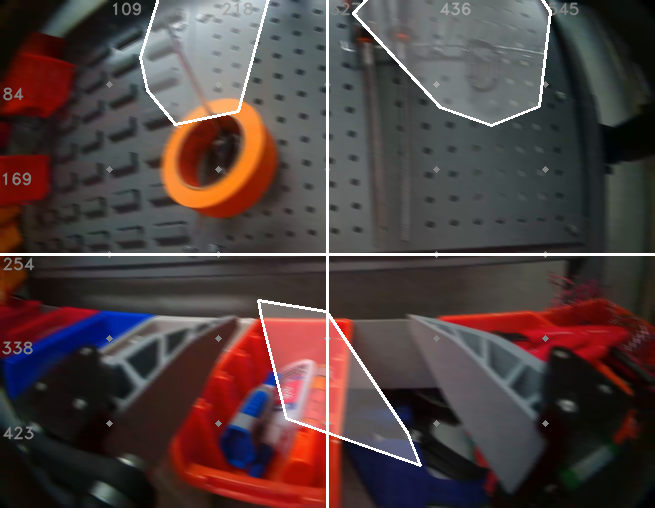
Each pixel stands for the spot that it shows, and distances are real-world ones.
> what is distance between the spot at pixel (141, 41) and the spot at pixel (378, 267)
approximately 454 mm
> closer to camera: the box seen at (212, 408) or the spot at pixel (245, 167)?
the box seen at (212, 408)
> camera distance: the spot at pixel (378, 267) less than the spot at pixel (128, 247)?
yes
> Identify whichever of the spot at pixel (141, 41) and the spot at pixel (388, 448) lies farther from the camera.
the spot at pixel (141, 41)
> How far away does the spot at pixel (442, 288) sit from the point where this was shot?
approximately 328 mm
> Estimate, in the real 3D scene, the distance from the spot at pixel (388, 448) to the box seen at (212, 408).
approximately 181 mm
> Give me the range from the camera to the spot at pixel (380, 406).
approximately 289 mm
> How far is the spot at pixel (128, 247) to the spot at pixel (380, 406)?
approximately 401 mm
